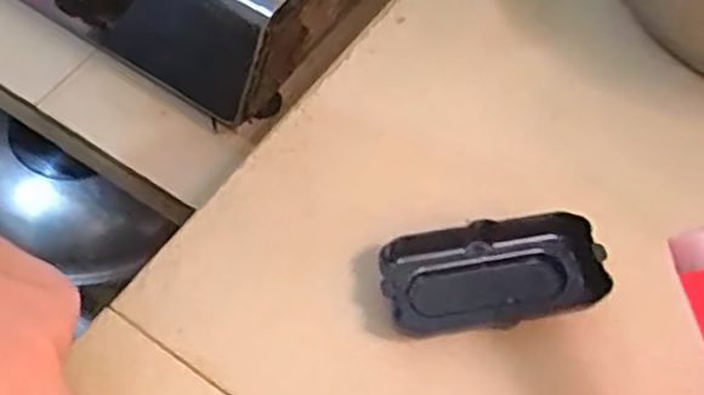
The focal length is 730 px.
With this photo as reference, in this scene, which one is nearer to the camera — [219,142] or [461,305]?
[461,305]

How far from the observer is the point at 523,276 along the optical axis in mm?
384

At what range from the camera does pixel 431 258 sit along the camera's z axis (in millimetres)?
382

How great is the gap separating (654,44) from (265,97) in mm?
266

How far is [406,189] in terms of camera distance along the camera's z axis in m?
0.422

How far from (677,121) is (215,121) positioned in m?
0.323

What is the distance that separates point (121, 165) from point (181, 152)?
0.148ft

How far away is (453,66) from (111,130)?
0.266 m

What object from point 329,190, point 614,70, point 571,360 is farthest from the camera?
point 614,70

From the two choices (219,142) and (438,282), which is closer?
(438,282)

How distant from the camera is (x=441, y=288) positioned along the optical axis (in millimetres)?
386

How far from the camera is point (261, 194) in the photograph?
410 mm

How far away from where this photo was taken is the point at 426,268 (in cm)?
38.3

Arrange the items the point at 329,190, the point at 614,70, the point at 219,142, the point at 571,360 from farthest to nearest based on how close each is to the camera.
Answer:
1. the point at 219,142
2. the point at 614,70
3. the point at 329,190
4. the point at 571,360

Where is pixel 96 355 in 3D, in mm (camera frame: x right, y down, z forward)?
(-124, 77, 357)

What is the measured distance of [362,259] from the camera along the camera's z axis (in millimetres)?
394

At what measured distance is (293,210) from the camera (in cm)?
40.8

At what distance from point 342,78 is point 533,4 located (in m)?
0.147

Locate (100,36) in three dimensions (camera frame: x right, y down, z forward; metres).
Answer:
(-0.190, -0.122, 0.555)

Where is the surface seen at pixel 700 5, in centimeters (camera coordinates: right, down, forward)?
(18.8, -10.4, 39.6)

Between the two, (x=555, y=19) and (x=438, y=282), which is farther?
(x=555, y=19)

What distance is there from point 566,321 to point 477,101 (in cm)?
15.1

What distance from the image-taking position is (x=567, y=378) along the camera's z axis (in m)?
0.360
